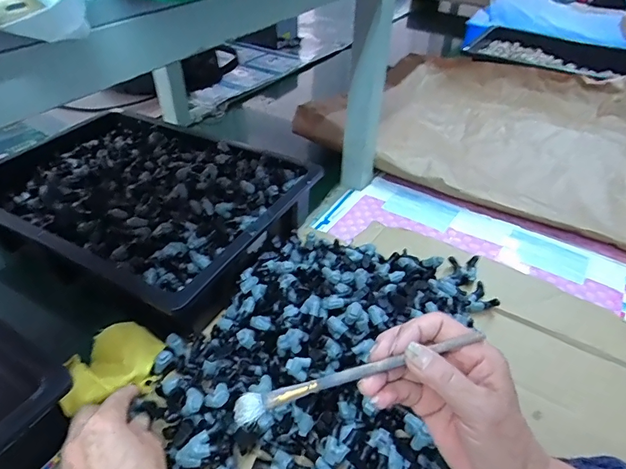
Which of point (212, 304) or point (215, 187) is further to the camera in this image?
point (215, 187)

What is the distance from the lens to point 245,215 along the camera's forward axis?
549 mm

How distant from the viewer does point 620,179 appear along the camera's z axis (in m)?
0.735

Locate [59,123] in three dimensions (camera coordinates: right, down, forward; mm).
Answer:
(-547, -239, 896)

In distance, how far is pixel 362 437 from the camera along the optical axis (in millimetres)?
378

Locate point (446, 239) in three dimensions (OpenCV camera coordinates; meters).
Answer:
(0.200, 0.008, 0.634)

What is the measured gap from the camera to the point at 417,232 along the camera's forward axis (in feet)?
2.076

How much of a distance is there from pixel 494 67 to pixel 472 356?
0.941m

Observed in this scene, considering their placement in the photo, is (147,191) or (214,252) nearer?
(214,252)

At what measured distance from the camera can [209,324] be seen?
486 mm

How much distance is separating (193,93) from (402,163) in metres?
0.598

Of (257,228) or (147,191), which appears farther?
(147,191)

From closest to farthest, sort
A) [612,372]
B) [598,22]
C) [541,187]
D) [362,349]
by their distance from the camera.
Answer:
[362,349] < [612,372] < [541,187] < [598,22]

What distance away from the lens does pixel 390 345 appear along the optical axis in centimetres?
30.2

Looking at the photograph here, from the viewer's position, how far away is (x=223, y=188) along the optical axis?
0.582 metres

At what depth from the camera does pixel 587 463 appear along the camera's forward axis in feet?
0.998

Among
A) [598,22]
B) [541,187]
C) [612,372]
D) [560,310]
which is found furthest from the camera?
[598,22]

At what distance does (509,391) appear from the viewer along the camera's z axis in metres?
0.284

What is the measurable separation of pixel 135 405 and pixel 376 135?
0.512m

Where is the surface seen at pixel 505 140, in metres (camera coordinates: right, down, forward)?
(0.368, -0.180, 0.810)

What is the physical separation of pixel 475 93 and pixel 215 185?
0.752 meters

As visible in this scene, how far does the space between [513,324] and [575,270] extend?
152 millimetres

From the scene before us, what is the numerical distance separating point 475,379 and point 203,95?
3.086 feet
